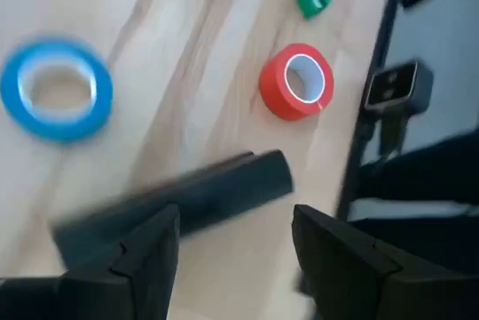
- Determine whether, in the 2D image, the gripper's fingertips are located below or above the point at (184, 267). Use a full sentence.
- In the 2D image, the gripper's fingertips are above the point at (184, 267).
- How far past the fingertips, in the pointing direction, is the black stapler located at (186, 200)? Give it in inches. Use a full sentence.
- The approach-axis offset between the TCP and the black stapler located at (186, 200) is 2.3 inches.
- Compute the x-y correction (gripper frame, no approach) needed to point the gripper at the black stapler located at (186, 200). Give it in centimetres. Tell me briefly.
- Move 2.3 centimetres to the left and 2.4 centimetres down.
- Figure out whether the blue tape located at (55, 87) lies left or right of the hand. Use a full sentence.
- Relative to my fingers, the blue tape located at (55, 87) is on my left.
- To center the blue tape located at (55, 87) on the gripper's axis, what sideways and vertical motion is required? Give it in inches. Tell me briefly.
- Go 4.4 inches to the left and 1.5 inches up.
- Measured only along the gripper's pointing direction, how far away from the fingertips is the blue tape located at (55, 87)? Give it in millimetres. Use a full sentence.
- Only counting the approach direction, the blue tape located at (55, 87) is forward of the fingertip plane by 100 millimetres.
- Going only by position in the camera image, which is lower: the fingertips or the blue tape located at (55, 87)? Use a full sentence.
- In the camera image, the fingertips appear lower than the blue tape located at (55, 87).
